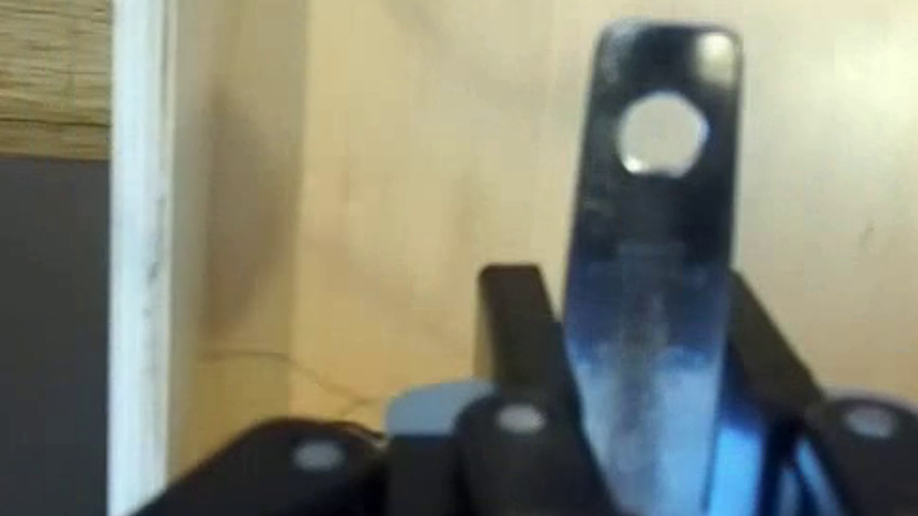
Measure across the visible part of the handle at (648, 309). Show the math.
Real size ≈ 1.8 cm
Edges: (566, 305), (731, 314)
Size in the image = √((731 - 566)² + (314 - 305)²) = 165 px
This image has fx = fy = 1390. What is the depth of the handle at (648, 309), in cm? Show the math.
Distance = focal length × real size / size in the image = 1390 × 1.8 / 165 = 15.2 cm
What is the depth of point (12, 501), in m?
0.525
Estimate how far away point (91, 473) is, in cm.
56.1
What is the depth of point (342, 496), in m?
0.116
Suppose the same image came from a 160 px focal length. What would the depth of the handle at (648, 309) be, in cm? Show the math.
Distance = focal length × real size / size in the image = 160 × 1.8 / 165 = 1.7 cm
